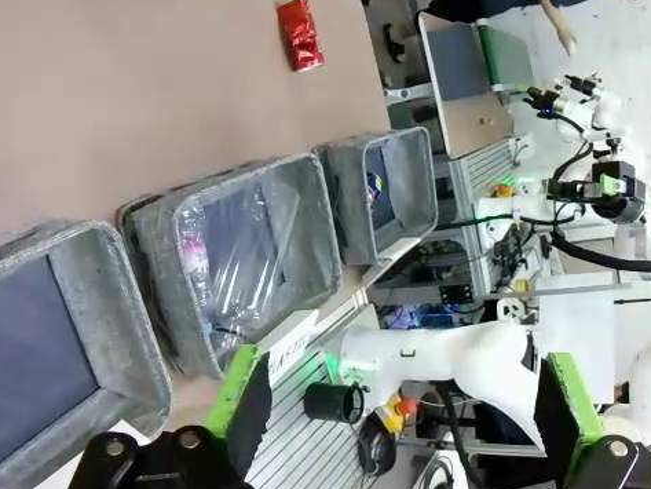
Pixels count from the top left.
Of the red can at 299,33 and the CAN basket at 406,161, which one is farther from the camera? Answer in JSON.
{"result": "CAN basket"}
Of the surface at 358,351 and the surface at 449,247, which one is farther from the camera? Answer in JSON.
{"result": "surface at 449,247"}
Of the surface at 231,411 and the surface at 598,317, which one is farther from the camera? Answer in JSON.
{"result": "surface at 598,317"}
